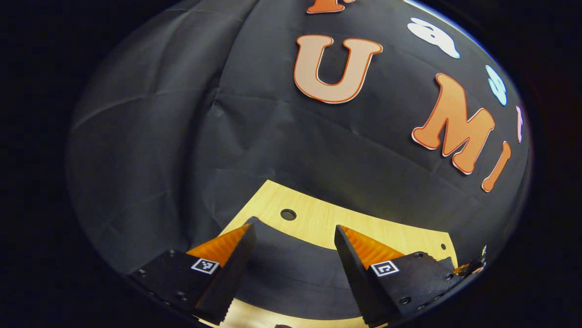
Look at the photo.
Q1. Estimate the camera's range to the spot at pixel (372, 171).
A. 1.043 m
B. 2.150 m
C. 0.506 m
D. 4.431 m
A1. C.

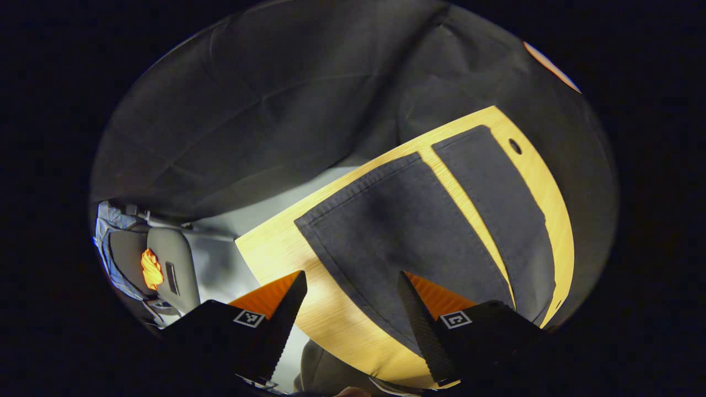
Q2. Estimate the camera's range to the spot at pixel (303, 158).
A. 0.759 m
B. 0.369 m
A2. A.

